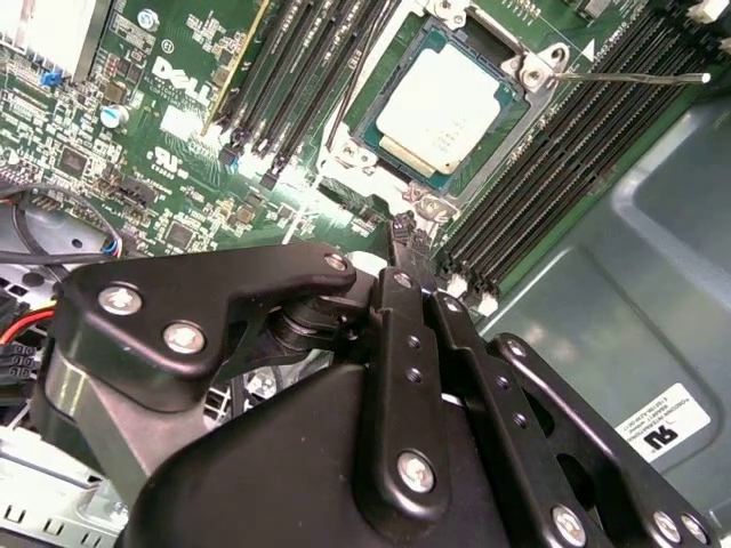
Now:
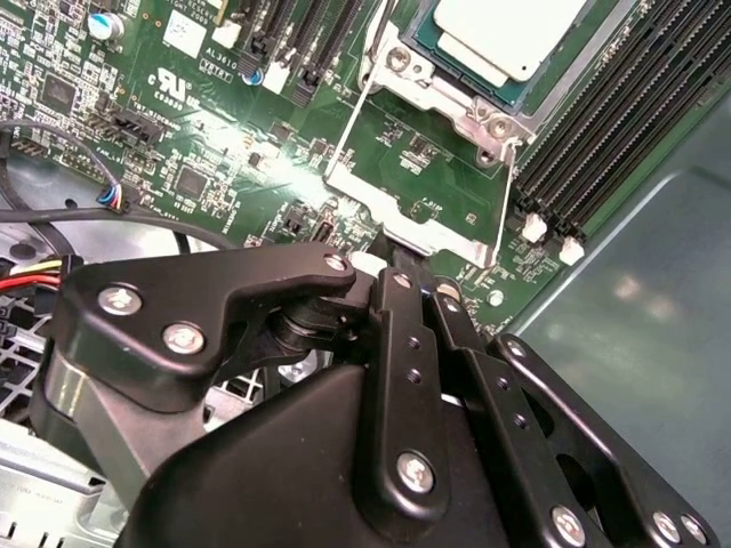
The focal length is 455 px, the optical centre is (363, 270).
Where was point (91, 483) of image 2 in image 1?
[90, 480]
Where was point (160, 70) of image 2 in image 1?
[157, 148]
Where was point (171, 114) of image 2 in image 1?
[165, 182]
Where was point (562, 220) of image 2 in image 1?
[481, 280]
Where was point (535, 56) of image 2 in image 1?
[456, 156]
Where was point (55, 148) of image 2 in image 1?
[67, 203]
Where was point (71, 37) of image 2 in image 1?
[85, 120]
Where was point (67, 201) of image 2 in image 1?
[74, 241]
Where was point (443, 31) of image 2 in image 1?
[383, 134]
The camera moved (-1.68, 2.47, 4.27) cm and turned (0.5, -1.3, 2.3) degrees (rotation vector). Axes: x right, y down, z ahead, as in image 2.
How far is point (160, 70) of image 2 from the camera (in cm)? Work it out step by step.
Match in image 1: (157, 148)
Lens distortion: small
Corrected for the turn = (157, 148) rotated by (-0.5, 1.3, -2.3) degrees = (165, 161)
Parallax in y = 161 - 70 = 91 px
Pixels from centre = 161 - 270 = -109 px
Depth = (focal length * move down - pixels from centre * move ahead) / parallax = (455 * 2.47 - (-109) * 4.27) / 91 = (1123.85 - (-465.43)) / 91 = 1589.28 / 91 = 17.5 cm
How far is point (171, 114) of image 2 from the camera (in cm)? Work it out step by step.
Match in image 1: (165, 182)
Lens distortion: small
Corrected for the turn = (165, 182) rotated by (-0.5, 1.3, -2.3) degrees = (174, 195)
Parallax in y = 195 - 114 = 81 px
Pixels from centre = 195 - 270 = -75 px
Depth = (focal length * move down - pixels from centre * move ahead) / parallax = (455 * 2.47 - (-75) * 4.27) / 81 = (1123.85 - (-320.25)) / 81 = 1444.1 / 81 = 17.8 cm
